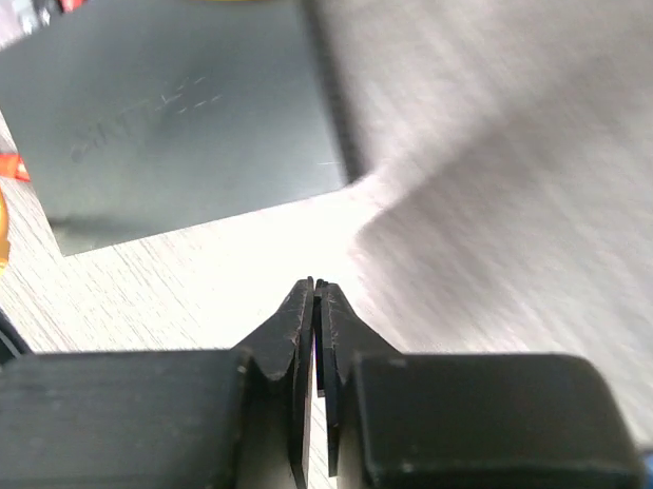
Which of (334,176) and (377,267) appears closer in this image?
(334,176)

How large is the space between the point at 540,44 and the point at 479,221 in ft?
0.218

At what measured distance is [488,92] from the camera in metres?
0.152

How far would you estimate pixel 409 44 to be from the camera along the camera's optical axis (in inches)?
6.13

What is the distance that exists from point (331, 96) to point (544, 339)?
0.134 metres

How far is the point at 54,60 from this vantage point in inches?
6.98

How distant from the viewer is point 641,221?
14.7 centimetres

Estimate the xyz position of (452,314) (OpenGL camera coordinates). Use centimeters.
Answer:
(5.4, -3.0, -17.9)

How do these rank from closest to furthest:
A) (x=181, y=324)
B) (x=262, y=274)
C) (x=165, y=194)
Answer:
1. (x=165, y=194)
2. (x=262, y=274)
3. (x=181, y=324)

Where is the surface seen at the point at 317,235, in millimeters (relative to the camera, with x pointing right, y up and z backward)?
(-4, 4, -189)

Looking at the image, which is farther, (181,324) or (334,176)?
(181,324)

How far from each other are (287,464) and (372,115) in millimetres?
136

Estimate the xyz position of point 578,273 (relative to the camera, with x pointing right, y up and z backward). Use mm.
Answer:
(97, -11, -159)

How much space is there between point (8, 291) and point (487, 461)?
0.330 m

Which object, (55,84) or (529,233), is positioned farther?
(55,84)

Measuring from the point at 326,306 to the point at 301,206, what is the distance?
8.3 cm

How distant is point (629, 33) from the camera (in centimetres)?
13.4

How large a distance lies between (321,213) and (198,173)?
55 millimetres

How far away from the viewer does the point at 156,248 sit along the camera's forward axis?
0.727 ft

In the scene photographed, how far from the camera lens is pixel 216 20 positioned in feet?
0.492

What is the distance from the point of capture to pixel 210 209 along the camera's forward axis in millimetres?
173

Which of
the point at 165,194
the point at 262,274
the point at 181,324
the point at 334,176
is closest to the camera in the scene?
the point at 334,176

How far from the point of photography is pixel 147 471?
0.094 feet
